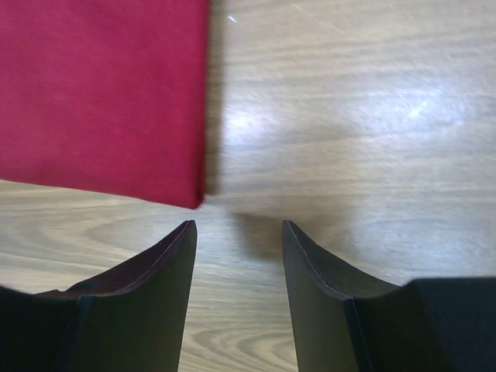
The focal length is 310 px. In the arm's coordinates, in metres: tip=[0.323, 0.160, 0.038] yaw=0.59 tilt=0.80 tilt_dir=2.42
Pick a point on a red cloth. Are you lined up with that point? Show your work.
Red cloth: at (102, 77)
Spot straight below the gripper: (250, 217)
Gap right in the image ≈ -0.085 m
Gap up in the image ≈ 0.081 m
Image right, in the arm's axes = (cos(yaw), sin(yaw)) = (cos(0.59), sin(0.59)) = (0.831, 0.556)
Image up, in the arm's axes = (-sin(yaw), cos(yaw)) = (-0.556, 0.831)
Move = gap right × image right + gap up × image up = -0.085 × (0.831, 0.556) + 0.081 × (-0.556, 0.831) = (-0.116, 0.020) m
Target = tip + move = (0.323, 0.160) + (-0.116, 0.020) = (0.207, 0.180) m
Length of the move = √((-0.116)² + 0.020²) = 0.118 m
Lined up (within 0.02 m)? 0.118 ≥ 0.02, so no
